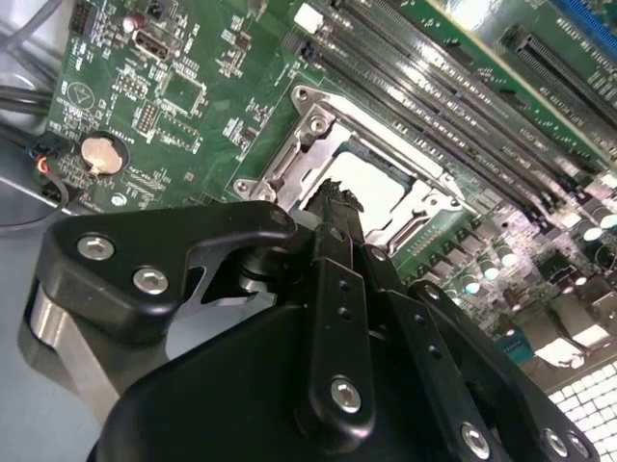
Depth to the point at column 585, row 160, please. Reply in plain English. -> Its depth is about 6.3 in.
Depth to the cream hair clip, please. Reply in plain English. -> This image doesn't seem to have a cream hair clip in it.
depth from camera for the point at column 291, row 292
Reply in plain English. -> Around 4.2 in.
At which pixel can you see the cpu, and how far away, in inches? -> column 374, row 180, 7.2 in
